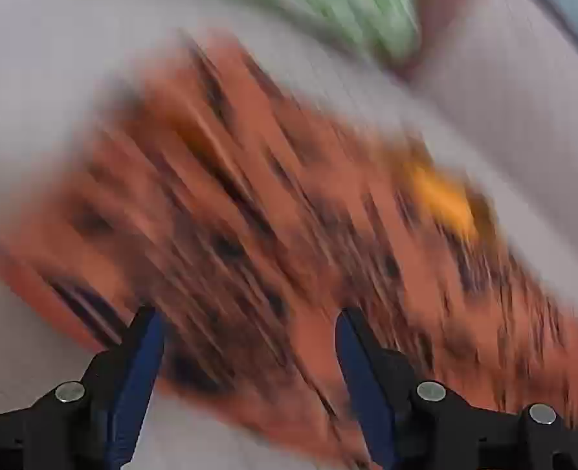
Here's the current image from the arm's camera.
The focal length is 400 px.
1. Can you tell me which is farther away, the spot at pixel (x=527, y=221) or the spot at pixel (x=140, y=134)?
the spot at pixel (x=527, y=221)
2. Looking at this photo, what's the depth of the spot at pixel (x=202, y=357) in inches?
6 inches
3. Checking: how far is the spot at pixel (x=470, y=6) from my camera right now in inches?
16 inches
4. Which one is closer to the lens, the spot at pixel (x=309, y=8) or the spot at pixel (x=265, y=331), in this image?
the spot at pixel (x=265, y=331)
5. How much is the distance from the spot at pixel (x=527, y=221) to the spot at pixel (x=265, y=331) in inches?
18 inches
